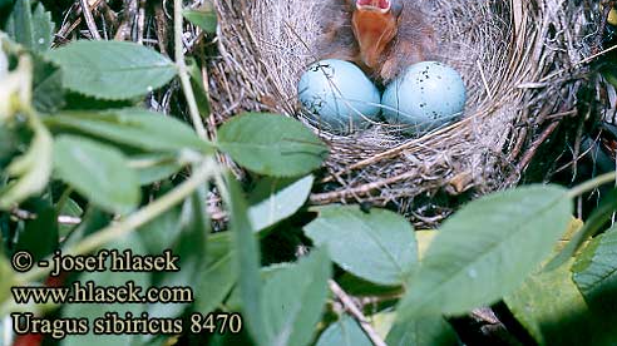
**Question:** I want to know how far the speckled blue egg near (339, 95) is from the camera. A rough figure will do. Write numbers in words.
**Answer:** Ten inches

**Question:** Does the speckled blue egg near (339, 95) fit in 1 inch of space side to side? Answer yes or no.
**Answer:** Yes

